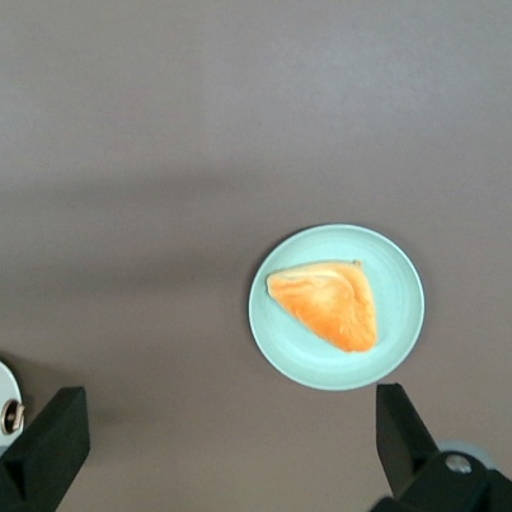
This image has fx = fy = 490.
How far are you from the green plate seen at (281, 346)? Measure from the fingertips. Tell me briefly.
The green plate seen at (281, 346) is 433 mm away.
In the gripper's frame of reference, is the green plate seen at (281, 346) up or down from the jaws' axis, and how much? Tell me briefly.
Move the gripper 155 mm down.
